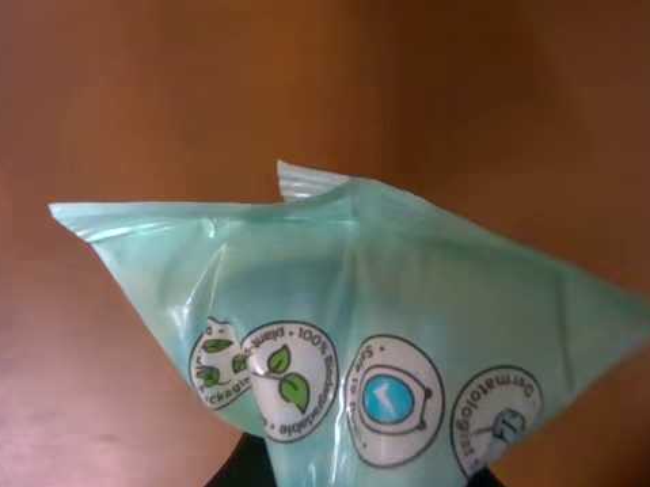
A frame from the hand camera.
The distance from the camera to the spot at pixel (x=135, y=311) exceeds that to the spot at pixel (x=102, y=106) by 2.2cm.
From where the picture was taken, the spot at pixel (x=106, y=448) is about 16.9cm away.
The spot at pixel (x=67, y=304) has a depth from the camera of 14.8cm.
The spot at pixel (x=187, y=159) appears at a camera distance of 14.1cm.
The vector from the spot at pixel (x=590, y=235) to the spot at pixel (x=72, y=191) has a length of 20.1cm.
